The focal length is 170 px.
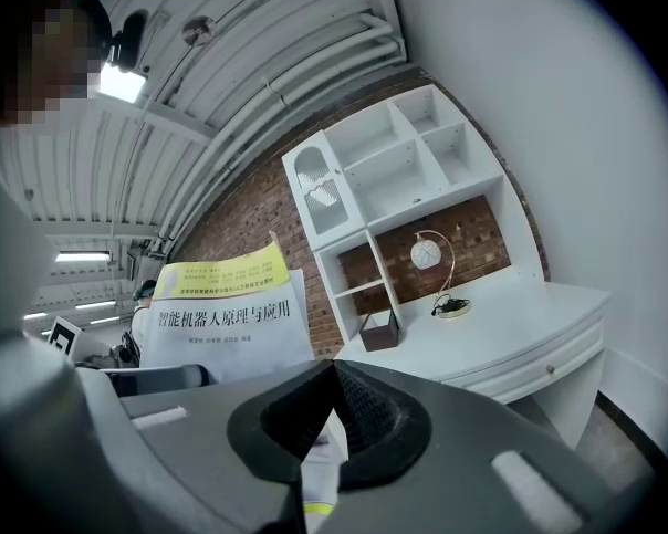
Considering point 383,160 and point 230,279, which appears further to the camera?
point 383,160

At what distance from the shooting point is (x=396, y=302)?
0.74m

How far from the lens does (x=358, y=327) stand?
95.2cm

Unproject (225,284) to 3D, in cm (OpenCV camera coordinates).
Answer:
(-12.9, 2.0, 17.7)

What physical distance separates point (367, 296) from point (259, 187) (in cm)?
138.3

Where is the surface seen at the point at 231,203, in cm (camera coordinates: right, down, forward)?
(-111.3, -69.9, 161.4)

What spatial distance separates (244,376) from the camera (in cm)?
12.7

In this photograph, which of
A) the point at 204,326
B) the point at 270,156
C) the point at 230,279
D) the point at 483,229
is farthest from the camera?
the point at 270,156

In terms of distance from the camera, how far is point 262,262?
7.52 inches

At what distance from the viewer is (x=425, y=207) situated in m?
0.72

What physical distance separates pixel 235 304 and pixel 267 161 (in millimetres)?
1719

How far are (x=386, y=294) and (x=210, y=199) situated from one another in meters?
2.24

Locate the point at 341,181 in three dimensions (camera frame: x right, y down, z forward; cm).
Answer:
(3.5, -42.1, 78.1)

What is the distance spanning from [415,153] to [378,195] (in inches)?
12.37

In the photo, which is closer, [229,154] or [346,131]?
[346,131]

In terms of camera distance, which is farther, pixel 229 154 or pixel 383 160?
pixel 229 154

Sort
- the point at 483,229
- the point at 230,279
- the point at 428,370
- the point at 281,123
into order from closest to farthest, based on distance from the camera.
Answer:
the point at 230,279 → the point at 428,370 → the point at 483,229 → the point at 281,123

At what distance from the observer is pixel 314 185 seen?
0.84 m

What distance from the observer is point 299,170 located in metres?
0.89

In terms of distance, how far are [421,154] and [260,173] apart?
4.636 ft

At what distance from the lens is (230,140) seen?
49.67 inches

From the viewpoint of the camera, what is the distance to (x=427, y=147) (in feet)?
2.08

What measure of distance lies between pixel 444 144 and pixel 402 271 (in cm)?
78.1
